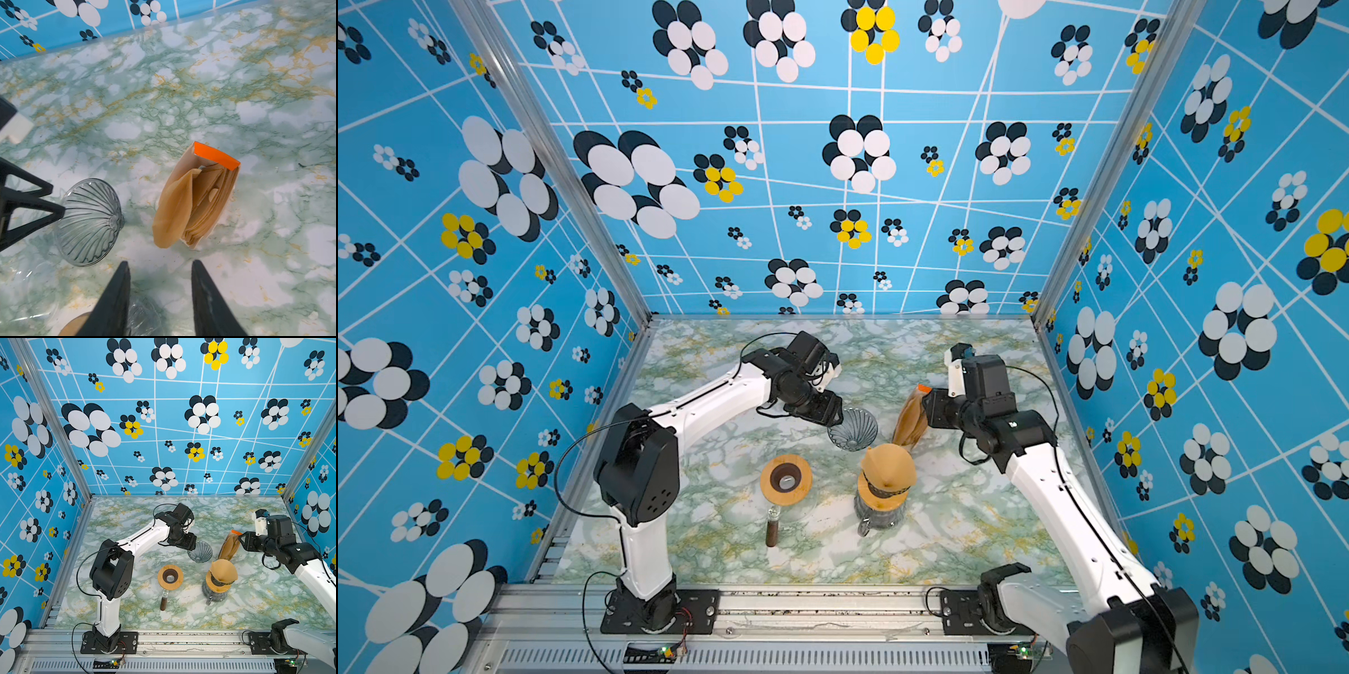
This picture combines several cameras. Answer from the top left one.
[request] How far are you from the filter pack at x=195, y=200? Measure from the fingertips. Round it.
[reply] 13 centimetres
